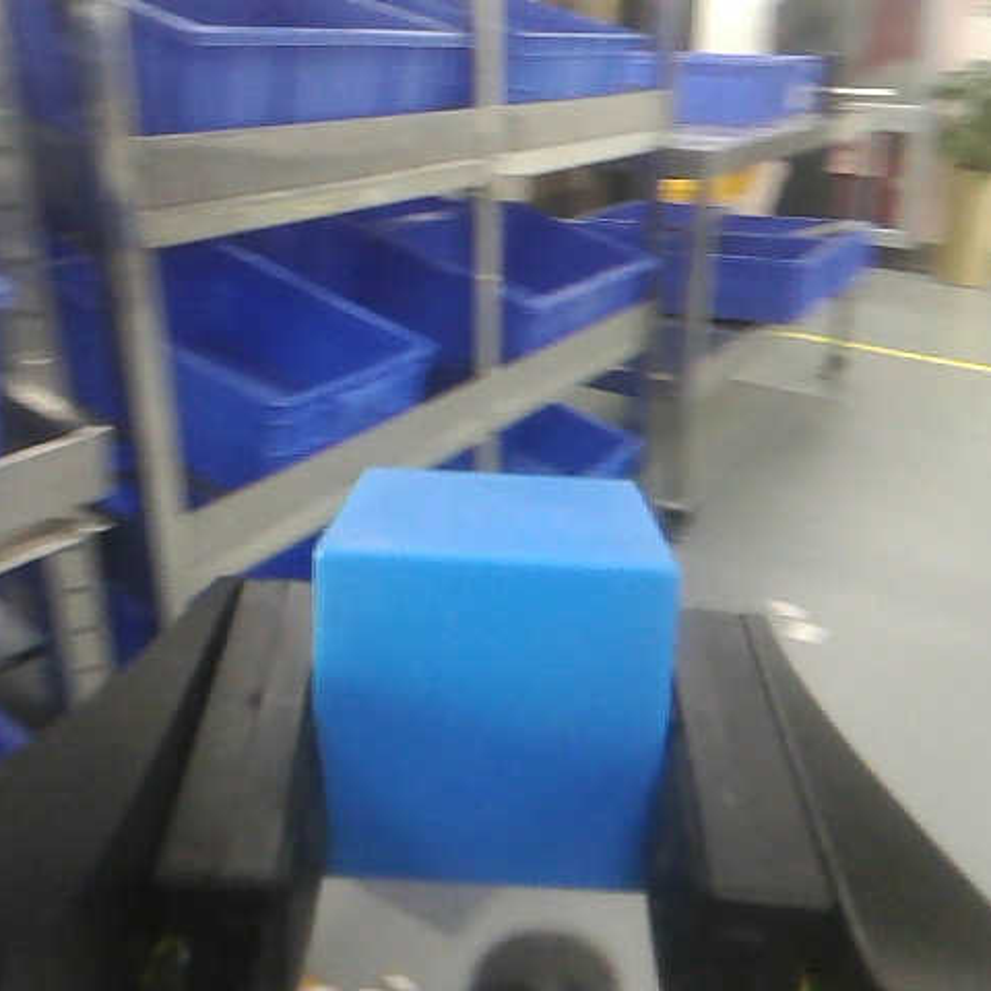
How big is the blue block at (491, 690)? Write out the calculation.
Physical size ~ 4.2 cm
Endpoints: (482, 883), (502, 476)
Size in the image = sqrt((502 - 482)**2 + (883 - 476)**2) = 407 px
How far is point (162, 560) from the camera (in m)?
1.16
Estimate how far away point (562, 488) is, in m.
0.11
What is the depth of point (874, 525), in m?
2.46
